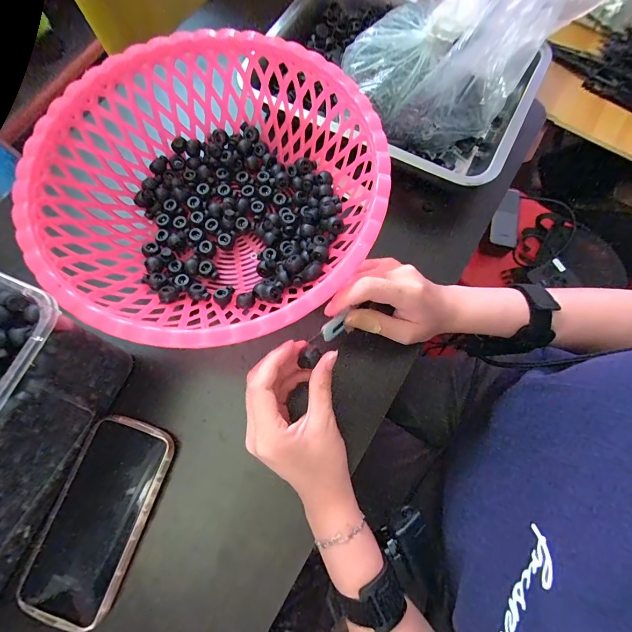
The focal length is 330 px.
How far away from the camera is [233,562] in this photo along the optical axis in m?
0.29

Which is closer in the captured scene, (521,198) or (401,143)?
(401,143)

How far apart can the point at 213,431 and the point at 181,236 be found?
0.655 feet

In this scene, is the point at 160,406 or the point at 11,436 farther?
the point at 160,406

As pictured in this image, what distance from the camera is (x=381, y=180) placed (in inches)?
10.68

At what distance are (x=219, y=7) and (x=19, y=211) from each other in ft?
1.68

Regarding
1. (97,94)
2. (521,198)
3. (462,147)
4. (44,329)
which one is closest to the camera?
(44,329)

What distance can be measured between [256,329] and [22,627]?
1.001 ft

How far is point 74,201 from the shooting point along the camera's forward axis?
1.040 feet

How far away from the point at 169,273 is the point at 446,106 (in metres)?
0.35

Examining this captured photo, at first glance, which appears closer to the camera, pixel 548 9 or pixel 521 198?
pixel 548 9

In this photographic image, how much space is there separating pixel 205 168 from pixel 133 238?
4.27 inches

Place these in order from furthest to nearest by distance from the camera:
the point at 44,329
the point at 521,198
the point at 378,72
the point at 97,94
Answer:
the point at 521,198 → the point at 378,72 → the point at 97,94 → the point at 44,329

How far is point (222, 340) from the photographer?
0.784ft

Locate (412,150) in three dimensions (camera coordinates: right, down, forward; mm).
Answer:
(115, -195, 388)

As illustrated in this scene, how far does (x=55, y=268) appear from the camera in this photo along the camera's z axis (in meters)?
0.26

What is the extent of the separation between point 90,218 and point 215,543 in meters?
0.33

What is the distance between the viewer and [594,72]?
716mm

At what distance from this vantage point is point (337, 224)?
0.32m

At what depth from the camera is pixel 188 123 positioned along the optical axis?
37.2 centimetres

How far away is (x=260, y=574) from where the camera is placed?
28.3cm

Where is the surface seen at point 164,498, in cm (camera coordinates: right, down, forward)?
(-13.7, 16.6, 30.3)

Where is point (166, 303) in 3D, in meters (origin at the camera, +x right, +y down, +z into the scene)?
(-0.142, -0.012, 0.318)
